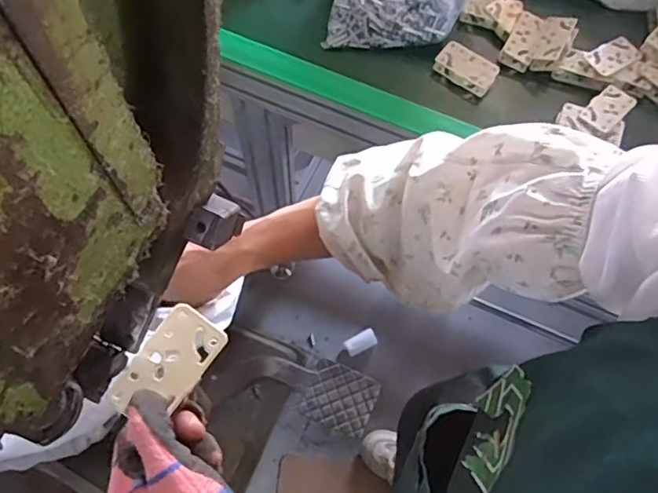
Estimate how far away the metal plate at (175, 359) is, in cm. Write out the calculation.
Edges: (199, 313), (120, 413)
Physical size ≈ 8.5 cm
Size in pixels = √((199 − 120)² + (413 − 313)²) = 127 px
Focal length ≈ 560 px
Distance = focal length × physical size / size in pixels = 560 × 8.5 / 127 = 37.5 cm
